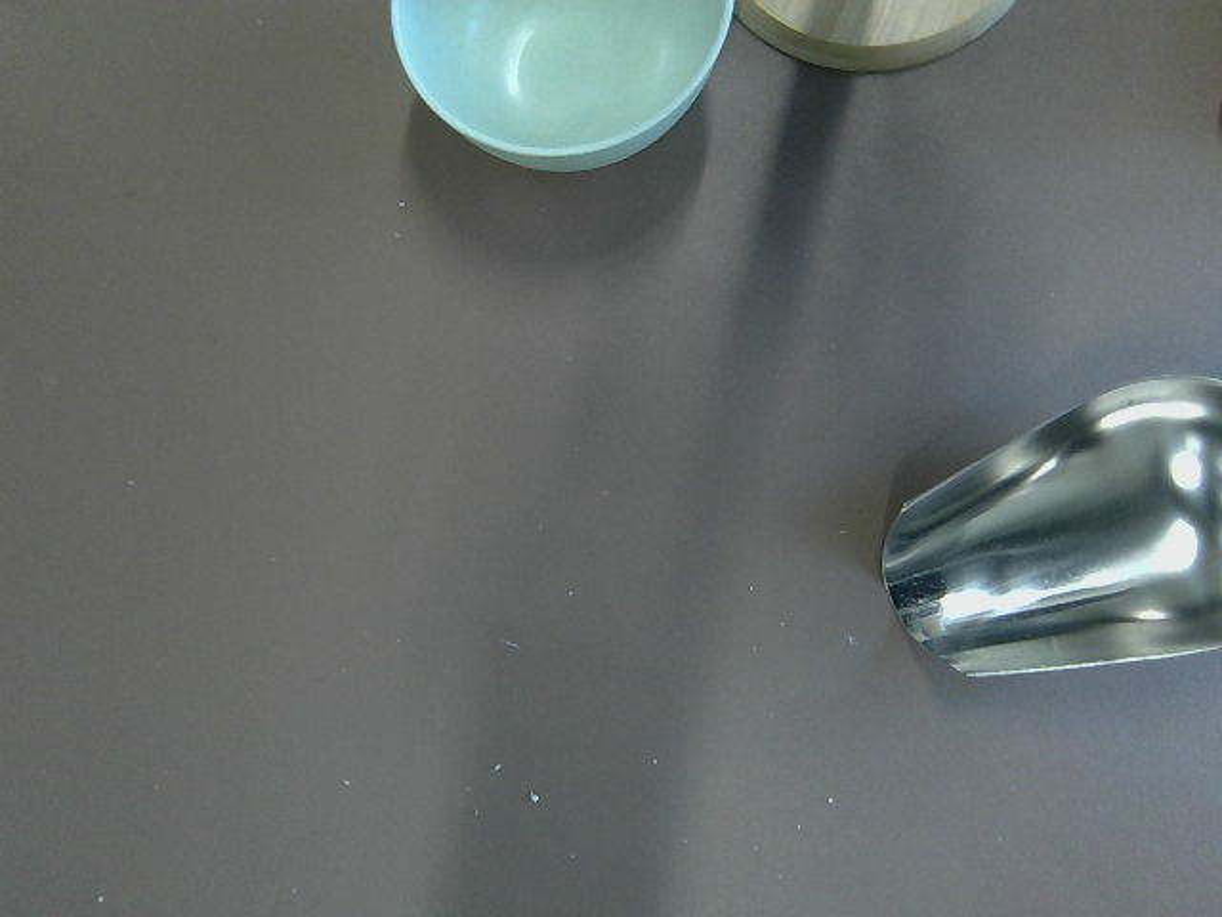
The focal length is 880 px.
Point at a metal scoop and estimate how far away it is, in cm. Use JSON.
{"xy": [1066, 553], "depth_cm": 33.0}
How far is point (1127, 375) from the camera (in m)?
0.360
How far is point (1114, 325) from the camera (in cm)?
36.3
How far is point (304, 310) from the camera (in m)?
0.398
